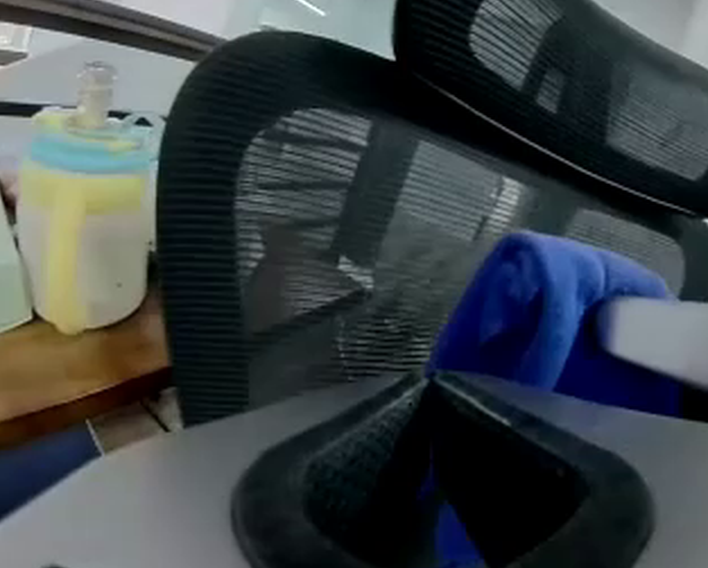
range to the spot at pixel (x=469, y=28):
13.5 cm.
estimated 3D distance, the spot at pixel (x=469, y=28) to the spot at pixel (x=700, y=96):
25.1 cm.
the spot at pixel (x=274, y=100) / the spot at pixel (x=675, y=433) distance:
19.7 cm.
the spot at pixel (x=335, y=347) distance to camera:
21.6 cm.
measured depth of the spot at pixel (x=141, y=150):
25.6 cm.
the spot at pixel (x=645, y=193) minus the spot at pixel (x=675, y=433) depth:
15.5 cm.
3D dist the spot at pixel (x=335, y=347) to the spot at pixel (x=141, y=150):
22.3 cm.
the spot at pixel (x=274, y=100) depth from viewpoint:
15.7 cm.
